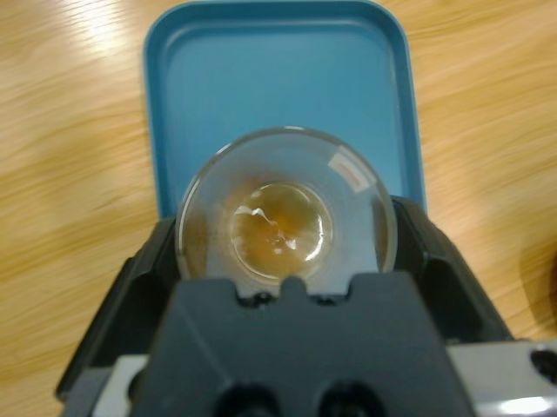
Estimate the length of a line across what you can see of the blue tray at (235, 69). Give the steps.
Actual size ≈ 17.5 cm
Edges: (148, 110), (413, 99)
Size in the image = √((413 − 148)² + (110 − 99)²) = 265 px
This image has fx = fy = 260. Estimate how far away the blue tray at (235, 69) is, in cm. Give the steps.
Distance = focal length × actual size / size in the image = 260 × 17.5 / 265 = 17.2 cm
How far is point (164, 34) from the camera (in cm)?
16.6
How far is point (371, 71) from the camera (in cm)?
18.3
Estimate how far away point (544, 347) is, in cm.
4.8
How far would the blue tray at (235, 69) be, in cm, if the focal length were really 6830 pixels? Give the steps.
Distance = focal length × actual size / size in the image = 6830 × 17.5 / 265 = 451.0 cm
